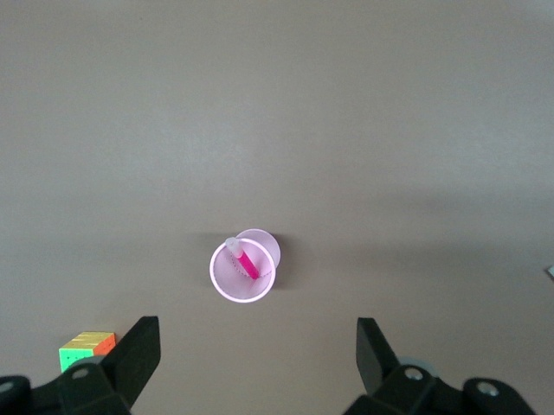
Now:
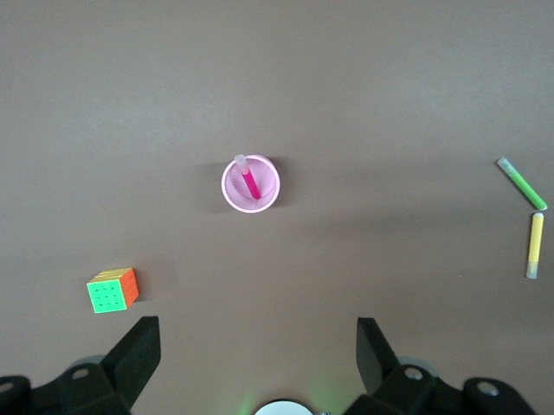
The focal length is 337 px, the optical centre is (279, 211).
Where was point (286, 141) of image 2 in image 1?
[293, 218]
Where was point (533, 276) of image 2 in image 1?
out of view
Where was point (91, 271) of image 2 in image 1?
[70, 330]
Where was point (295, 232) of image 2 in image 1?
[294, 320]
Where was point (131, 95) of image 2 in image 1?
[134, 153]
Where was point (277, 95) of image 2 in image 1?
[288, 167]
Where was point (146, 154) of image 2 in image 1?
[142, 215]
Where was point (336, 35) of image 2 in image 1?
[360, 109]
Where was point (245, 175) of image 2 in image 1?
[238, 259]
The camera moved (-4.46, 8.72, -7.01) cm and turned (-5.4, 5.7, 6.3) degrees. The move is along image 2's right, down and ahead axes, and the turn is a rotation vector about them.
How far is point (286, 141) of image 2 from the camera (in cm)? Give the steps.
In image 1: (293, 218)
Lens distortion: small
With the camera's turn undone = (293, 218) rotated by (5.4, -5.7, -6.3) degrees = (258, 186)
Shift in y = 186 - 141 = 45 px
Pixels from centre = 186 - 211 = -25 px
Depth = (focal length * move down - pixels from centre * move ahead) / shift = (337 * 8.72 - (-25) * (-7.01)) / 45 = (2938.64 - 175.25) / 45 = 2763.39 / 45 = 61.4 cm
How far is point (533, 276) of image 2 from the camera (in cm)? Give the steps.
In image 1: out of view, so can't triangulate
Depth ~ 65.3 cm
